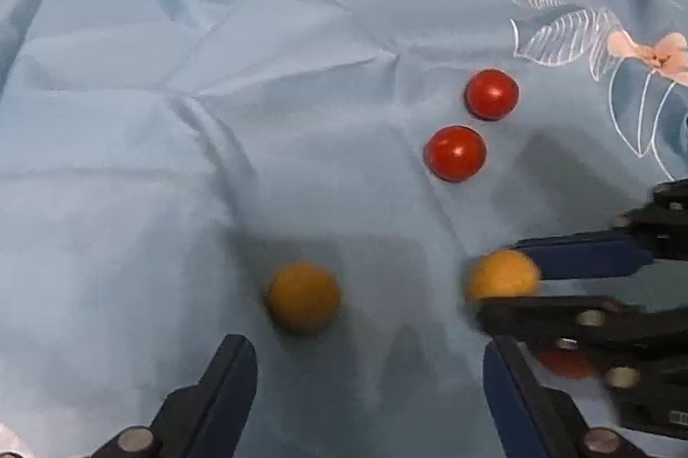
farther from lens, the tan round fruit at (x=304, y=297) or the light-blue cloth:
the light-blue cloth
the tan round fruit at (x=304, y=297) width across:
27 millimeters
